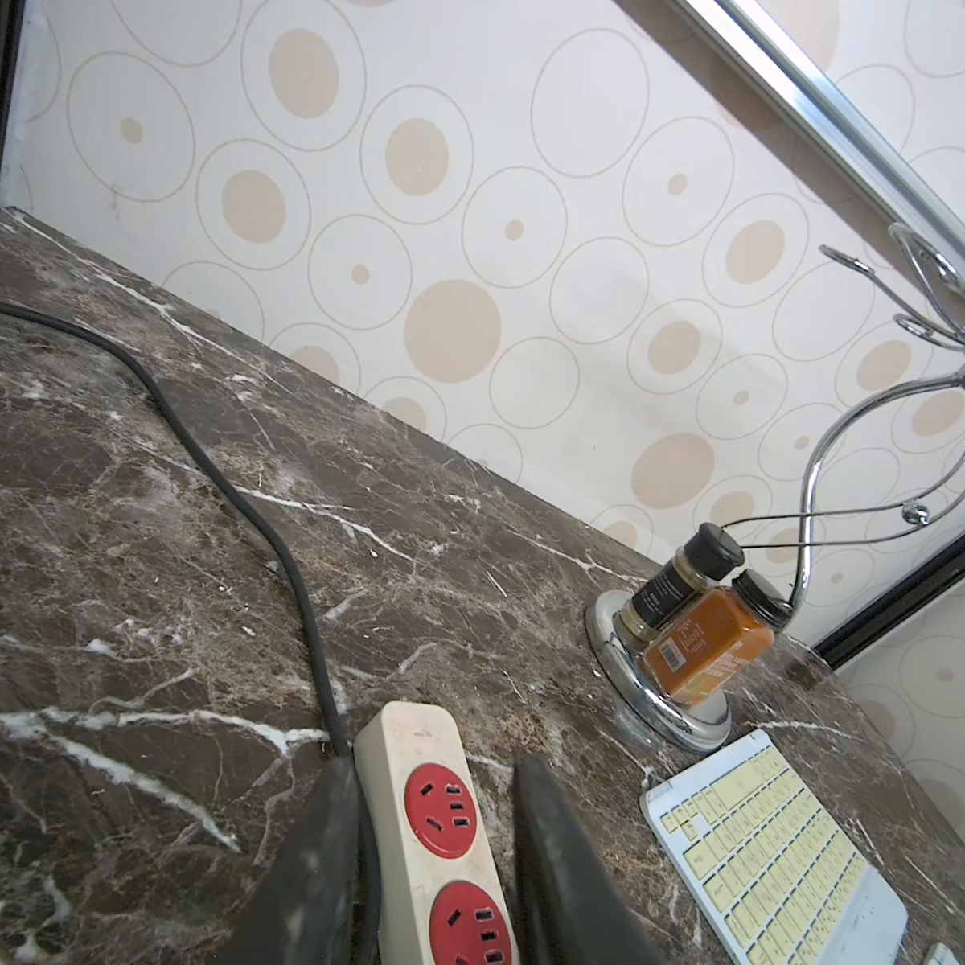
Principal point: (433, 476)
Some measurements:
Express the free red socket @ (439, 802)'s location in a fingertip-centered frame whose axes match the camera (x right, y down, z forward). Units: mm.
(4, 83, 145)
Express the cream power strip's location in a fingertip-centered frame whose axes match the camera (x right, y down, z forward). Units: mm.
(6, 104, 112)
